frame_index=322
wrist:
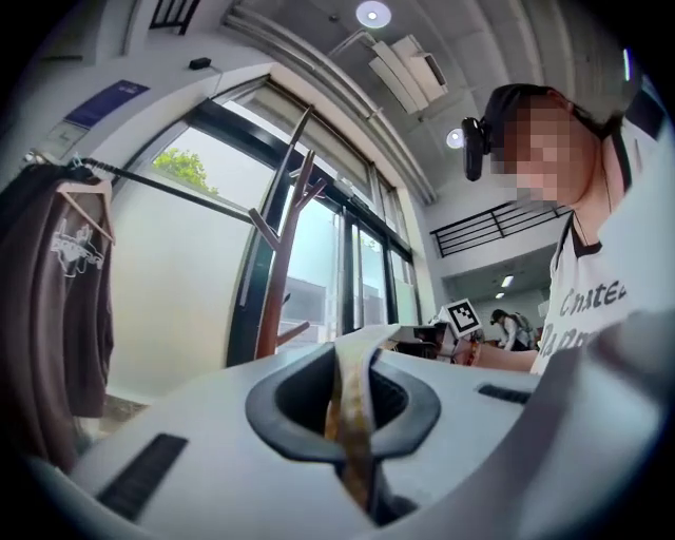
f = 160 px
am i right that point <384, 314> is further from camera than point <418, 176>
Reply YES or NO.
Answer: NO
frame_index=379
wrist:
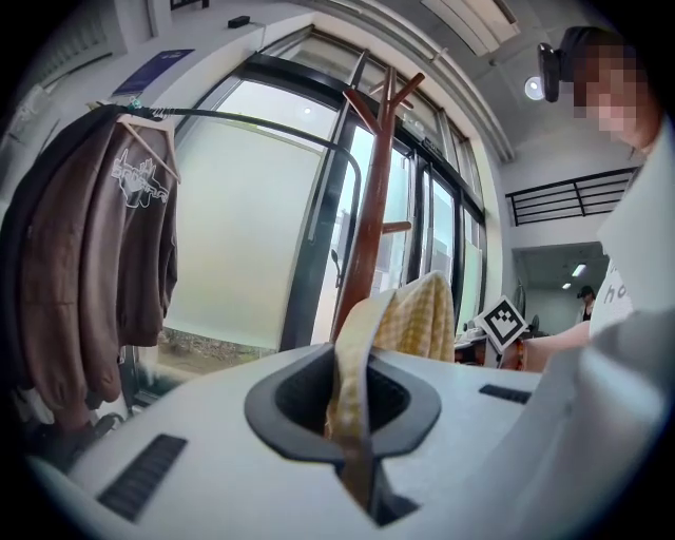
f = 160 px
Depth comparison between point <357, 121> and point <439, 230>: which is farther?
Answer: point <439, 230>
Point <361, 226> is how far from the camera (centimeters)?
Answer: 19 centimeters
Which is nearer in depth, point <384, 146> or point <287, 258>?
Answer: point <384, 146>
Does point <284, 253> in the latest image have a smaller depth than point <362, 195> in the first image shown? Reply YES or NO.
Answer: YES
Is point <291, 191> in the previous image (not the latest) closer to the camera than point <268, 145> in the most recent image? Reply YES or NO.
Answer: NO
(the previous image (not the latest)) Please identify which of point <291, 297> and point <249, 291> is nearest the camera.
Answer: point <249, 291>
